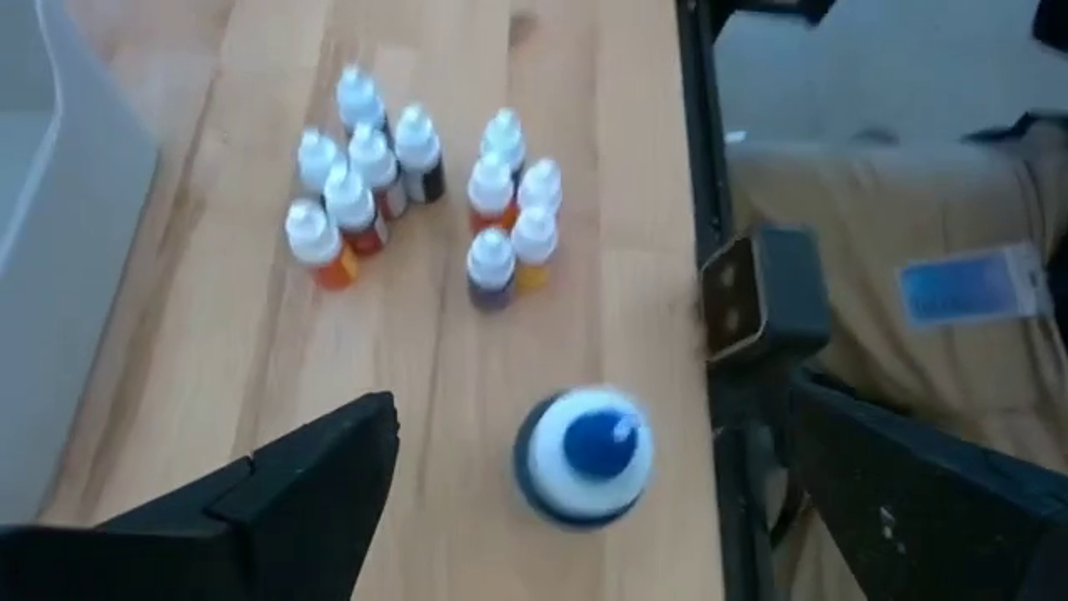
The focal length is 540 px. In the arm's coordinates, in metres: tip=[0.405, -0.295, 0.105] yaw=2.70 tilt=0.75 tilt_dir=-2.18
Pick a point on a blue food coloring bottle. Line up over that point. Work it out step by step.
Blue food coloring bottle: at (583, 454)
Spot straight below the gripper: (580, 408)
Gap right in the image ≈ 0.000 m
Gap up in the image ≈ -0.010 m
Image right, in the arm's axes = (cos(yaw), sin(yaw)) = (cos(2.70), sin(2.70)) = (-0.904, 0.427)
Image up, in the arm's axes = (-sin(yaw), cos(yaw)) = (-0.427, -0.904)
Move = gap right × image right + gap up × image up = 0.000 × (-0.904, 0.427) + (-0.010) × (-0.427, -0.904) = (0.004, 0.009) m
Target = tip + move = (0.405, -0.295) + (0.004, 0.009) = (0.409, -0.286) m
Length of the move = √(0.004² + 0.009²) = 0.010 m
Already lined up (within 0.02 m)? 0.010 < 0.02, so yes
